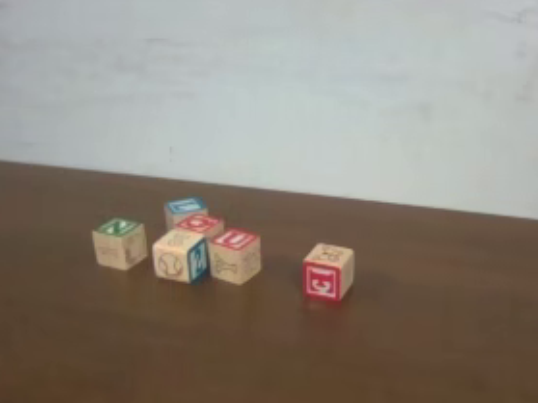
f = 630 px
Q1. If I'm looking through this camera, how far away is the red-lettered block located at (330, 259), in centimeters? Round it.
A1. 47

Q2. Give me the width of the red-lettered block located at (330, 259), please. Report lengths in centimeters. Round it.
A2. 4

